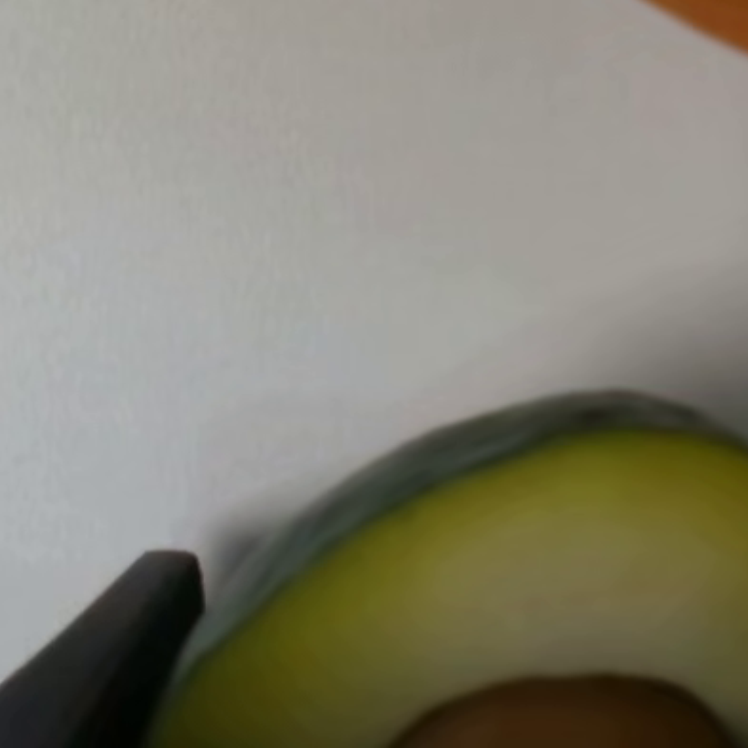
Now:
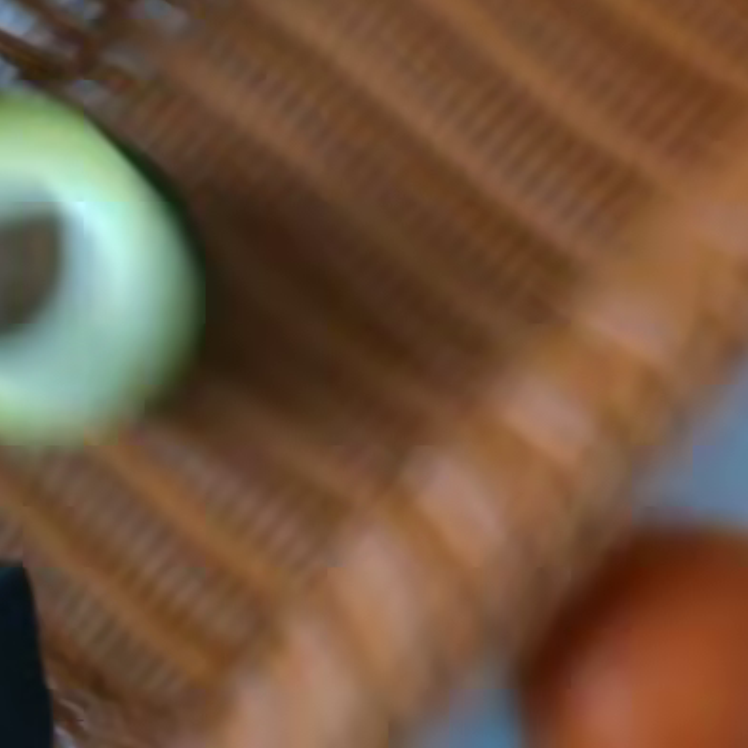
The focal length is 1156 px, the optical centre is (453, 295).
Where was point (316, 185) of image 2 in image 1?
out of view
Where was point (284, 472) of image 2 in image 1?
out of view
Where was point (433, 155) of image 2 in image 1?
out of view
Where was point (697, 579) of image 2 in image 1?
out of view
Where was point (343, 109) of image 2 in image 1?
out of view
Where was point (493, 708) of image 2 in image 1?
out of view
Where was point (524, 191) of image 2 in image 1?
out of view
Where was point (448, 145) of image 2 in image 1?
out of view
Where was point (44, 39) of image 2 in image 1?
out of view
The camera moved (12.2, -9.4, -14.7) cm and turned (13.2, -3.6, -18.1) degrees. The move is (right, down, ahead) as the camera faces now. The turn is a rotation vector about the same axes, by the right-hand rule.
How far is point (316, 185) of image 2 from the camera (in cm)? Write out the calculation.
Same point in image 1: out of view, so can't triangulate
Depth by eye ≈ 28.7 cm
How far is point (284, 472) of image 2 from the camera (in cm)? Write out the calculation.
Same point in image 1: out of view, so can't triangulate
Depth by eye ≈ 28.0 cm
